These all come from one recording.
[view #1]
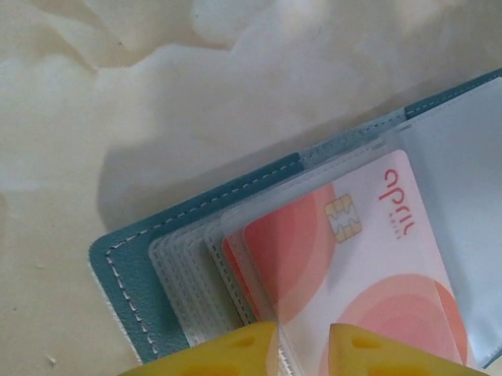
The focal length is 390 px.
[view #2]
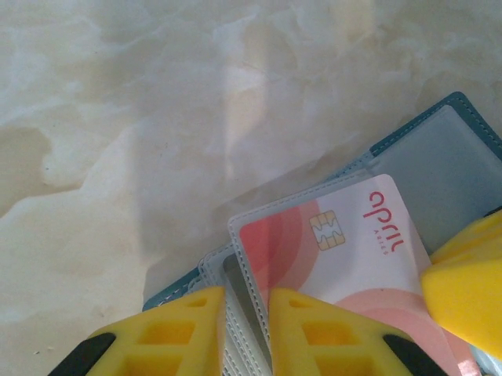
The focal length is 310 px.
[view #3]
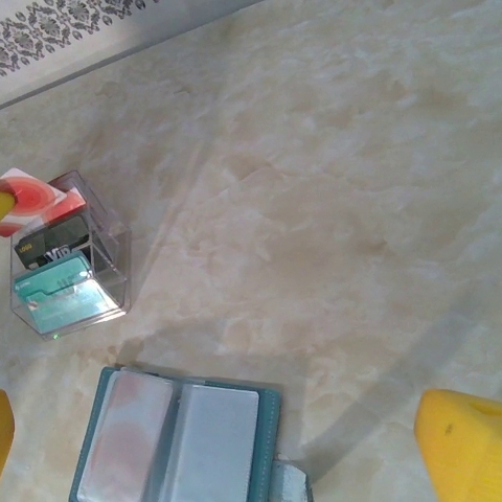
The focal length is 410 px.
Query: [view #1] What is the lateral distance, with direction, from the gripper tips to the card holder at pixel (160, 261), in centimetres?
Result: left 3
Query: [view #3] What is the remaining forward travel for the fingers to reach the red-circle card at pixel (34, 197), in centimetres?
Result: 27
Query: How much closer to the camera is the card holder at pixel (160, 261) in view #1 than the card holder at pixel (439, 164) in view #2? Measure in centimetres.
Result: 3
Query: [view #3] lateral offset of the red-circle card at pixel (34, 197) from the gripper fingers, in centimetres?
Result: left 15
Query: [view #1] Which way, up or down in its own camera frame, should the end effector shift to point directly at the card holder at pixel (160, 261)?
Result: up
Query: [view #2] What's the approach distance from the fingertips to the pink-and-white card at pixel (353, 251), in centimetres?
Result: 1
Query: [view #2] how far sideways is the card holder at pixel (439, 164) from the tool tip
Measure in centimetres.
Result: right 8
